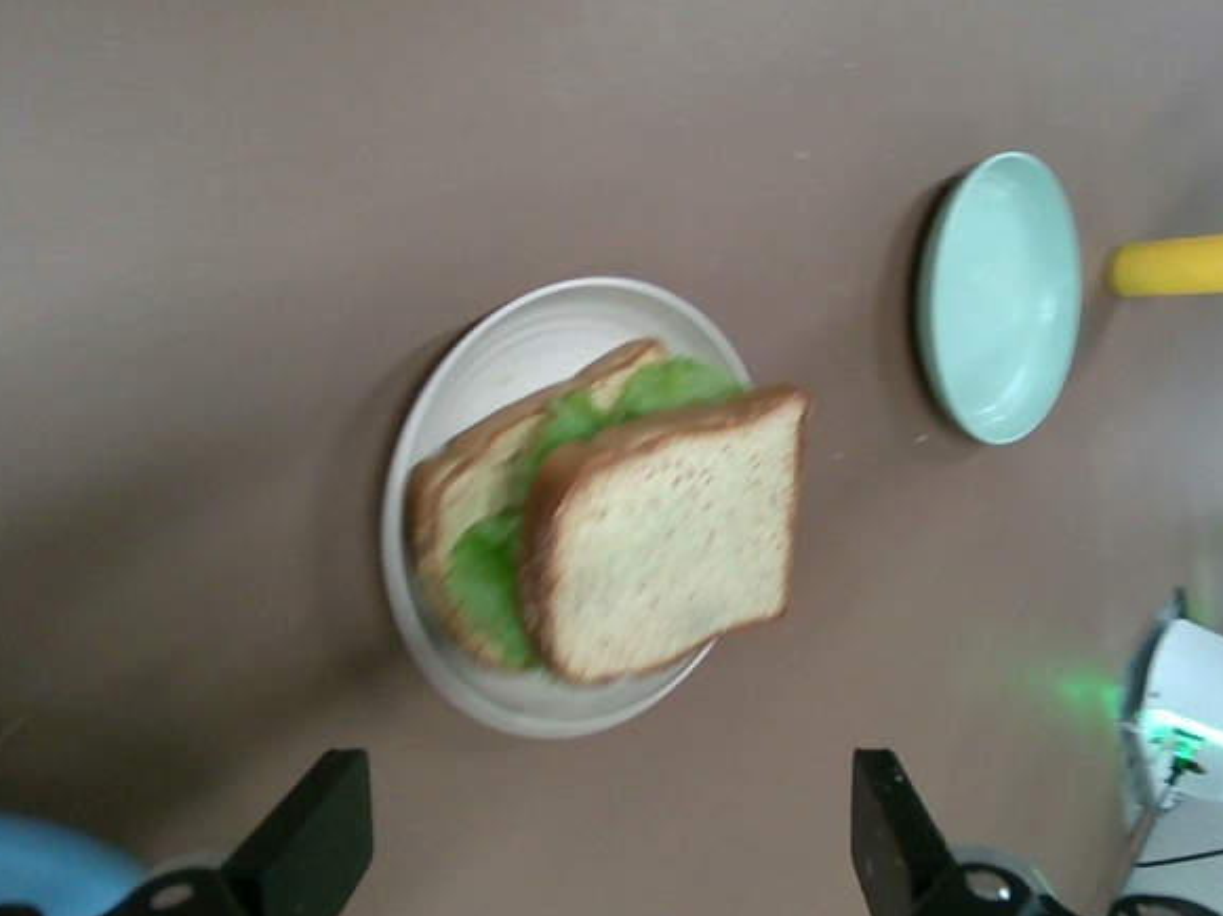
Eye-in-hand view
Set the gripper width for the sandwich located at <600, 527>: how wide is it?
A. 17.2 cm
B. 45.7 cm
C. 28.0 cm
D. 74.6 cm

A. 17.2 cm

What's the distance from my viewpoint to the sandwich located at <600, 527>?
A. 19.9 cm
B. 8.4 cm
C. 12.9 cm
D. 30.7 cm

D. 30.7 cm

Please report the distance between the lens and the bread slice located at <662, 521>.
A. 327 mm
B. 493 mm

A. 327 mm

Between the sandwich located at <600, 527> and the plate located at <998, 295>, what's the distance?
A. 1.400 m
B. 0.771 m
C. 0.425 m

C. 0.425 m

